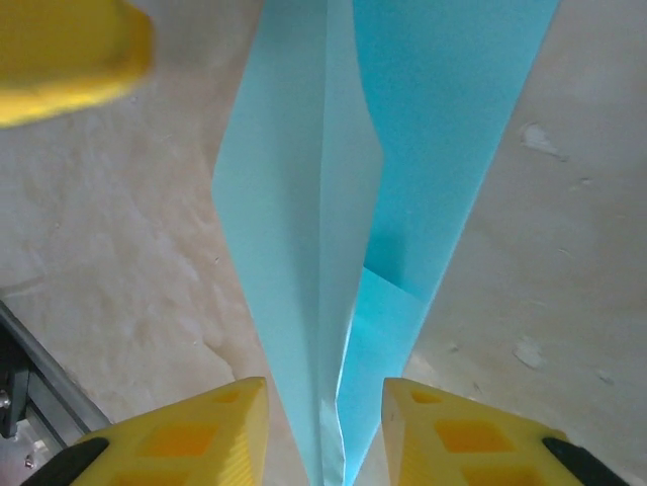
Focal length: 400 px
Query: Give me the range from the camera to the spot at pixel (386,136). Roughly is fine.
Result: 0.12 metres
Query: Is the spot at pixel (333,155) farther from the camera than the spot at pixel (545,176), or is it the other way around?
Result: The spot at pixel (333,155)
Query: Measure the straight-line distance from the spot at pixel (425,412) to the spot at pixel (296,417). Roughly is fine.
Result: 0.09 metres
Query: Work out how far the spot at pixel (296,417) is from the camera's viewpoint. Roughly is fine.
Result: 0.15 metres
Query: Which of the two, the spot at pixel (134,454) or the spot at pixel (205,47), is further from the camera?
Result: The spot at pixel (205,47)
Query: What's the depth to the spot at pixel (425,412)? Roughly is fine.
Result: 0.07 metres
